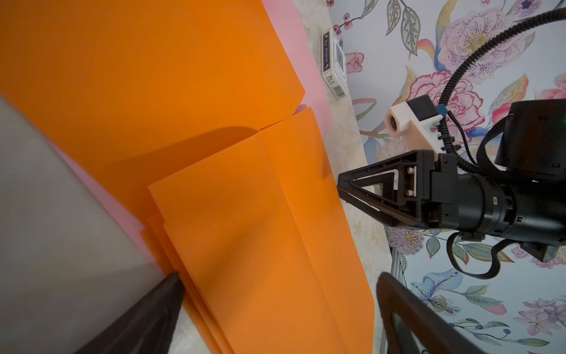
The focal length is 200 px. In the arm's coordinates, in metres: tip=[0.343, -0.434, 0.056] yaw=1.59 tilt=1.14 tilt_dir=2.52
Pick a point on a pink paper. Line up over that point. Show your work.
Pink paper: at (302, 61)
Going straight down, the gripper lands at: (235, 279)
Gap right in the picture ≈ 0.090 m
Gap up in the picture ≈ 0.233 m
Picture right, in the arm's axes = (cos(yaw), sin(yaw)) = (cos(1.59), sin(1.59)) = (-0.019, 1.000)
Picture up, in the arm's axes = (-sin(yaw), cos(yaw)) = (-1.000, -0.019)
Move = gap right * picture right + gap up * picture up = 0.090 * (-0.019, 1.000) + 0.233 * (-1.000, -0.019) = (-0.235, 0.086) m
Goal = tip + move = (0.343, -0.434) + (-0.235, 0.086) = (0.108, -0.348) m
Length of the move = sqrt((-0.235)^2 + 0.086^2) = 0.250 m
Lined up before the move (within 0.02 m)? 0.250 >= 0.02, so no
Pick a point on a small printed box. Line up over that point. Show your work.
Small printed box: at (333, 61)
Going straight down, the gripper lands at: (235, 279)
Gap right in the picture ≈ 0.157 m
Gap up in the picture ≈ 0.278 m
Picture right, in the arm's axes = (cos(yaw), sin(yaw)) = (cos(1.59), sin(1.59)) = (-0.019, 1.000)
Picture up, in the arm's axes = (-sin(yaw), cos(yaw)) = (-1.000, -0.019)
Move = gap right * picture right + gap up * picture up = 0.157 * (-0.019, 1.000) + 0.278 * (-1.000, -0.019) = (-0.281, 0.152) m
Goal = tip + move = (0.343, -0.434) + (-0.281, 0.152) = (0.062, -0.282) m
Length of the move = sqrt((-0.281)^2 + 0.152^2) = 0.319 m
Lined up before the move (within 0.02 m)? 0.319 >= 0.02, so no
